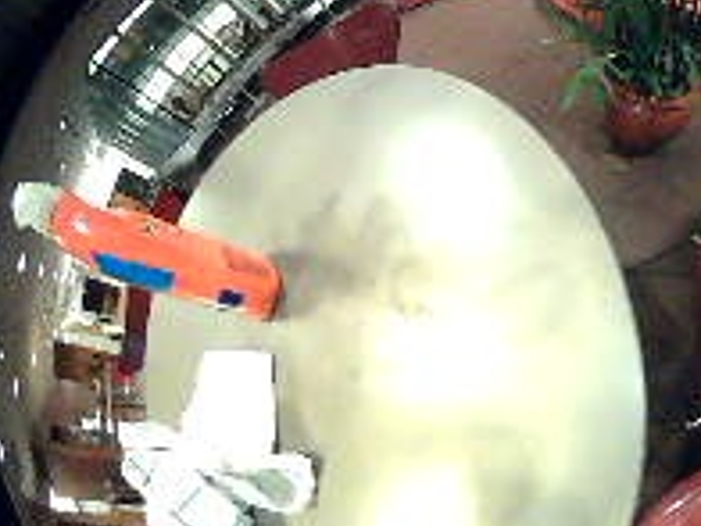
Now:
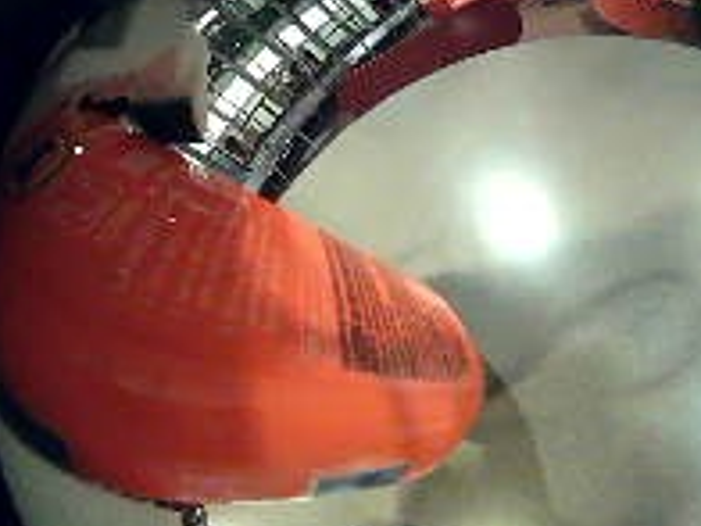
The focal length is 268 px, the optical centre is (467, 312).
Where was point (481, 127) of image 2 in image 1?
[290, 145]
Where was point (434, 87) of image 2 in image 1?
[290, 107]
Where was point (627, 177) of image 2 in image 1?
[317, 177]
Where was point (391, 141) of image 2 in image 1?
[259, 147]
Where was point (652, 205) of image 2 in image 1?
[317, 191]
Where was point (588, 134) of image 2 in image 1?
[318, 152]
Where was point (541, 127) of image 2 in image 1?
[307, 147]
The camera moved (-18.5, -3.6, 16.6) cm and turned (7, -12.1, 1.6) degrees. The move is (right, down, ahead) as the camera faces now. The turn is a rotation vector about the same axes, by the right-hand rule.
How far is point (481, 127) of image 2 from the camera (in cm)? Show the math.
Same point in image 1: (290, 145)
Lens distortion: too large to triangulate
Depth ≈ 17.7 cm
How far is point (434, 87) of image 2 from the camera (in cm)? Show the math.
Same point in image 1: (290, 107)
Lens distortion: too large to triangulate
Depth ≈ 23.8 cm
